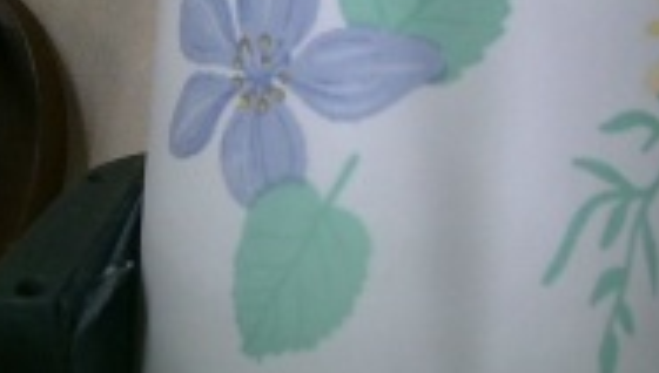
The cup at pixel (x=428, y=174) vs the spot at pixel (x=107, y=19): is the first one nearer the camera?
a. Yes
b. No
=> a.
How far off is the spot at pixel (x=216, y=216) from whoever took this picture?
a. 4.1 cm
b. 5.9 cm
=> b.
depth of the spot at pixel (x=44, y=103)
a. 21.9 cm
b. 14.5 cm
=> b.
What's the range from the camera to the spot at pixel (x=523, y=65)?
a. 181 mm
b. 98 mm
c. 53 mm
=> c.
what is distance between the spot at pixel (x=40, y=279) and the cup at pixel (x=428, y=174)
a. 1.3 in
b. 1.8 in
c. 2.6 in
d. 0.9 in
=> a.
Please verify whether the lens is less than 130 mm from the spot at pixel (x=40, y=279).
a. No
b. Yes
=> b.
